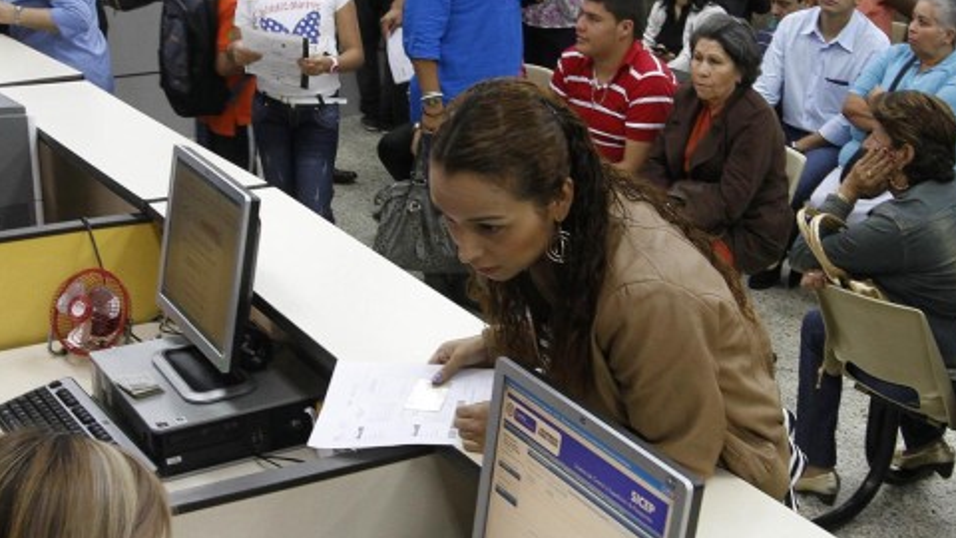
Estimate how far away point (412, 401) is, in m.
2.367
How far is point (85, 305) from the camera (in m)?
3.264
